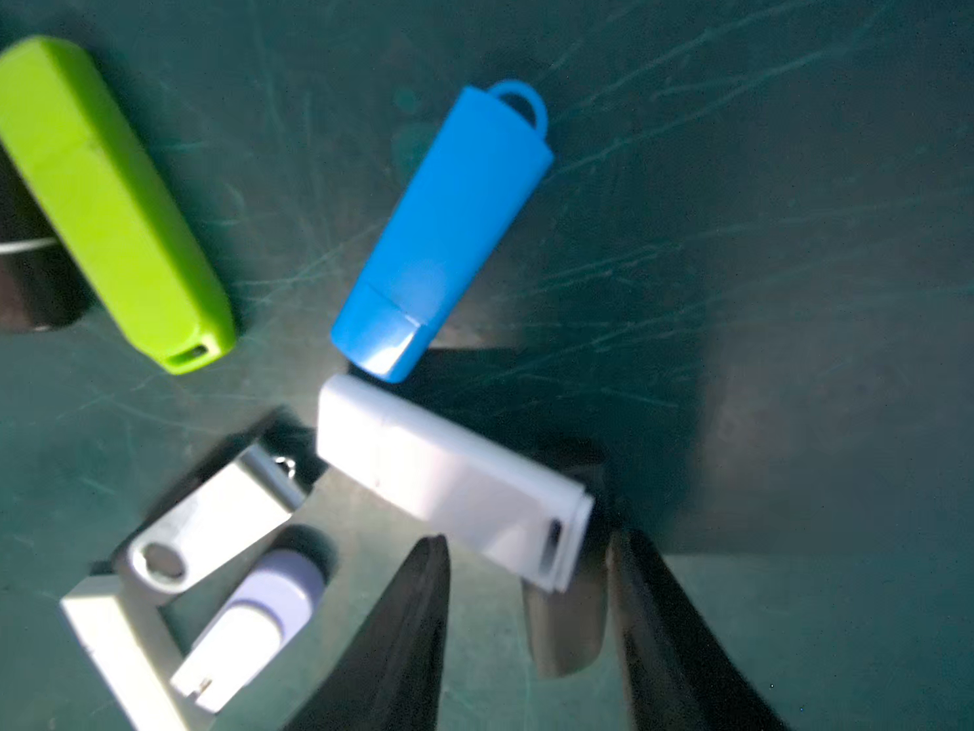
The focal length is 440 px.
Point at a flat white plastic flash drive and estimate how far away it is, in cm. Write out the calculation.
Position in the image: (446, 474)
Edge pixels: (318, 421), (581, 545)
Span in pixels = √((581 − 318)² + (545 − 421)²) = 291 px
Physical span ≈ 5.8 cm
Distance from the camera = focal length × physical span ÷ span in pixels = 440 × 5.8 ÷ 291 = 8.8 cm
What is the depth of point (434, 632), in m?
0.09
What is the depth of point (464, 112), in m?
0.07
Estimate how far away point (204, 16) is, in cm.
7.8
